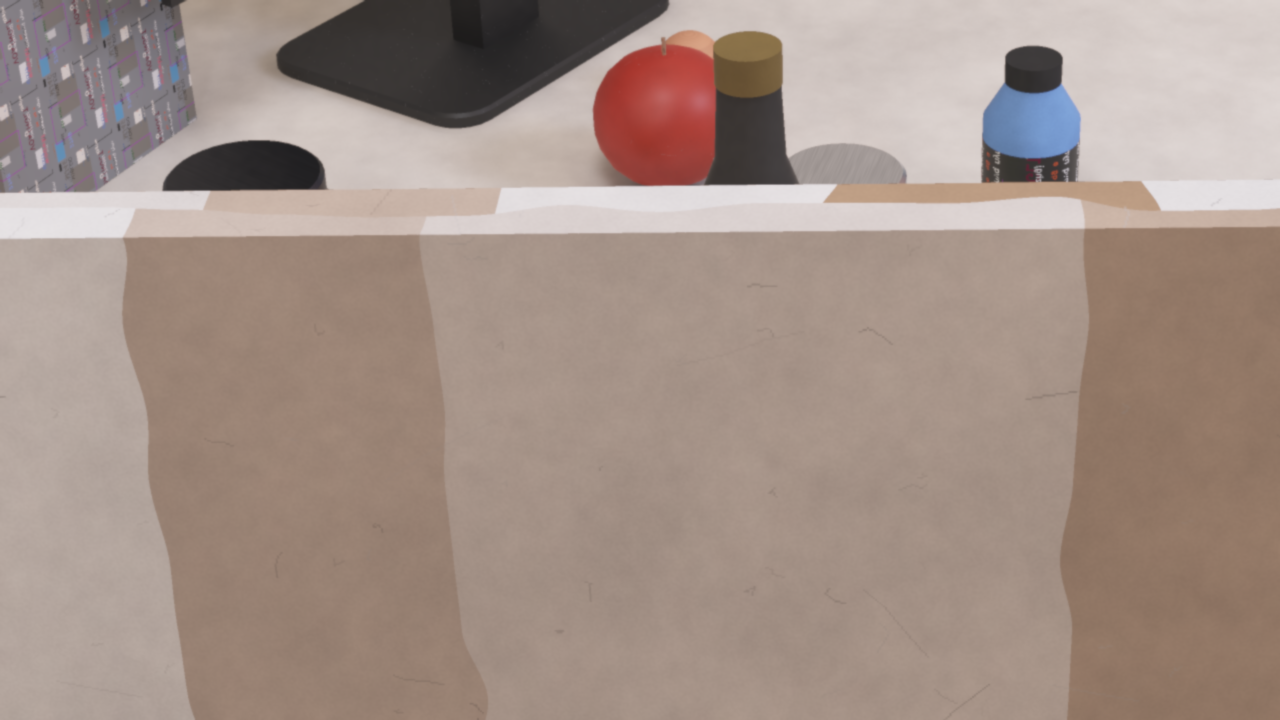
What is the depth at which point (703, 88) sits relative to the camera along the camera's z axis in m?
1.465

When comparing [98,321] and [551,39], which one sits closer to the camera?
[98,321]

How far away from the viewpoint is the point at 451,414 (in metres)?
0.583

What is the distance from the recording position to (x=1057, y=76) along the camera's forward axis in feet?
4.503

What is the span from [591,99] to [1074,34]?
308 millimetres

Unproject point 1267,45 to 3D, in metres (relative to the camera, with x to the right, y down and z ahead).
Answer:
(0.386, -0.194, 1.626)

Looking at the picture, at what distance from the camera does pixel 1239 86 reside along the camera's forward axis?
1582 mm

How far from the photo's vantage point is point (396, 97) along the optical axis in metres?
1.599

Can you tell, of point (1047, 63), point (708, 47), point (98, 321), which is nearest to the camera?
point (98, 321)

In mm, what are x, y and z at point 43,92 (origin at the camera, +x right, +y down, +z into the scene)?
(-333, -149, 1474)

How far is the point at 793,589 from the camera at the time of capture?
603mm

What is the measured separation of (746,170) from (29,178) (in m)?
0.511

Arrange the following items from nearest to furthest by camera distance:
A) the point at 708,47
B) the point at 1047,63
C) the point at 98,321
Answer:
the point at 98,321 → the point at 1047,63 → the point at 708,47

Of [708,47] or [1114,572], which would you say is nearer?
[1114,572]

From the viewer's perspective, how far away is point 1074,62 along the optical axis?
5.310ft

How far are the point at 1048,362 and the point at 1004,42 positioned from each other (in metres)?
1.107

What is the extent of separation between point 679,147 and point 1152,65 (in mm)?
331

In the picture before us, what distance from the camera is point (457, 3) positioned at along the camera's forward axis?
1.645 meters

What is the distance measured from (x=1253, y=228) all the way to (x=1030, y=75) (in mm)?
834

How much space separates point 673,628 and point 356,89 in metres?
1.044

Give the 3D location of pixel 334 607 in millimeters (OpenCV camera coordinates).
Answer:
(-71, 58, 614)

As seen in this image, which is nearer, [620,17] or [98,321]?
[98,321]

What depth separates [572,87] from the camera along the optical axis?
162.1 cm
